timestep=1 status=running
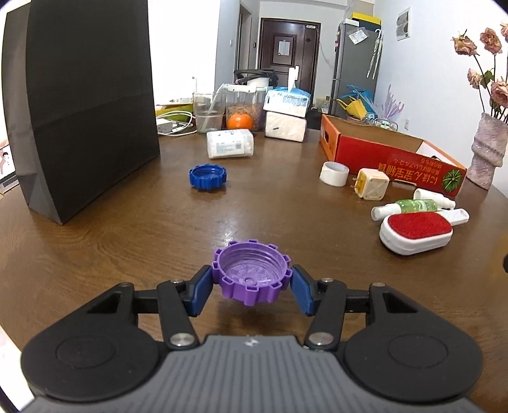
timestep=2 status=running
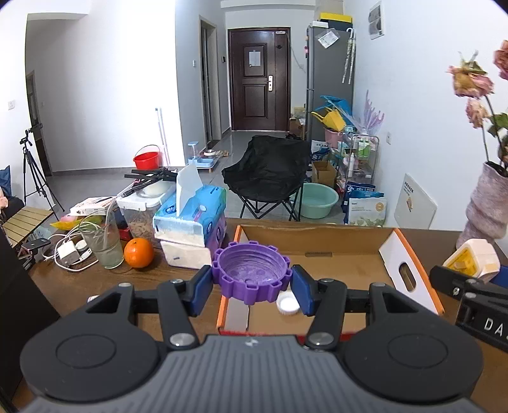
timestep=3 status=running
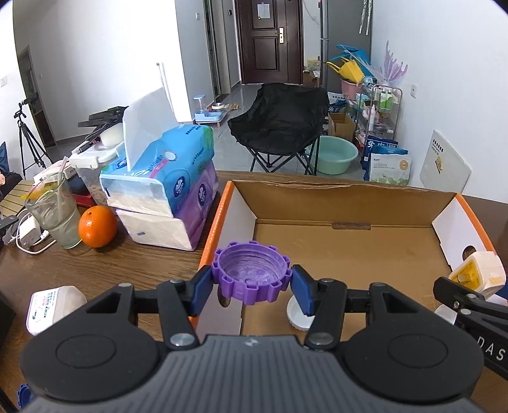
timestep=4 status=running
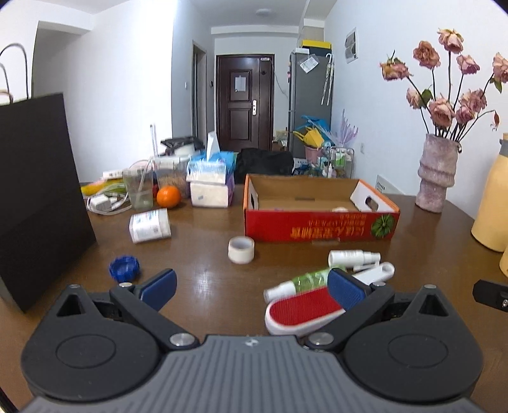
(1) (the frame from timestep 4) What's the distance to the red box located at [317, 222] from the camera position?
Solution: 0.436 metres
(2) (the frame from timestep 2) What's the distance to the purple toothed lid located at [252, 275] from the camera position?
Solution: 0.154 metres
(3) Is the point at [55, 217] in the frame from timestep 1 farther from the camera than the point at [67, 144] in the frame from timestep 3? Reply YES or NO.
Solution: NO
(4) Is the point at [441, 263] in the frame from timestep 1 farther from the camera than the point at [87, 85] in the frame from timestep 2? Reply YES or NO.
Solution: NO
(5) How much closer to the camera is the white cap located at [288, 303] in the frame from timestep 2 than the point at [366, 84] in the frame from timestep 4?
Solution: 1.295 metres
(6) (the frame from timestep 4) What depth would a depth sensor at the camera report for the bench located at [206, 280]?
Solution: 0.359 metres
